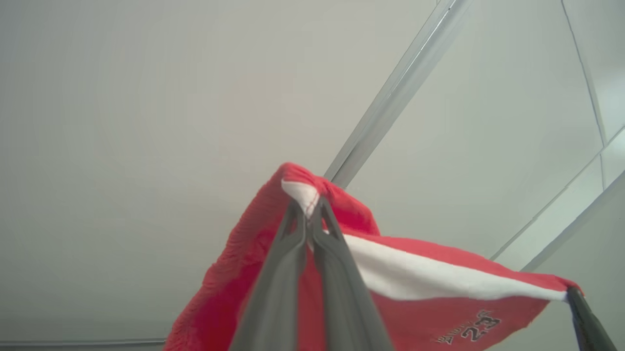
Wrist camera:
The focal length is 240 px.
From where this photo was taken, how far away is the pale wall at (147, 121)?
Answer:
The distance from the camera to the pale wall at (147, 121) is 0.314m.
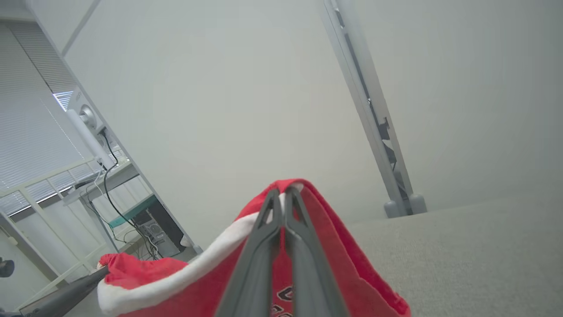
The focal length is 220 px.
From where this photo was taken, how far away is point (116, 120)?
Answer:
The distance from the camera to point (116, 120) is 0.867m.
